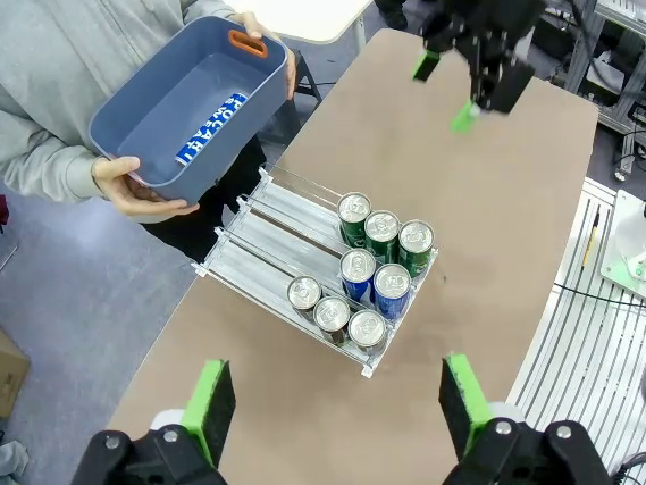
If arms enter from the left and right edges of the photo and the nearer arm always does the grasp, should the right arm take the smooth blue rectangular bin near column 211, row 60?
no
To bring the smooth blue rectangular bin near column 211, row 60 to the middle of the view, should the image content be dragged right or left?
right
